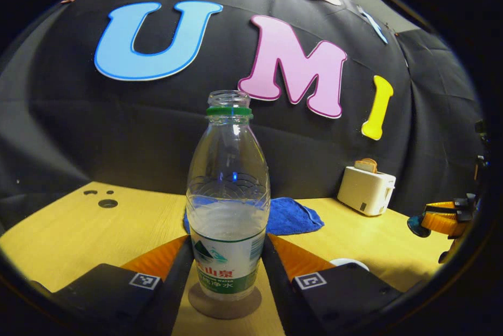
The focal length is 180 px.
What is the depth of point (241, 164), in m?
0.10
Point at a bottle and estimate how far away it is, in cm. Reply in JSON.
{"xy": [229, 202], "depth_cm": 9.9}
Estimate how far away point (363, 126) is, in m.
0.53
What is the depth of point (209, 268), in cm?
10.8
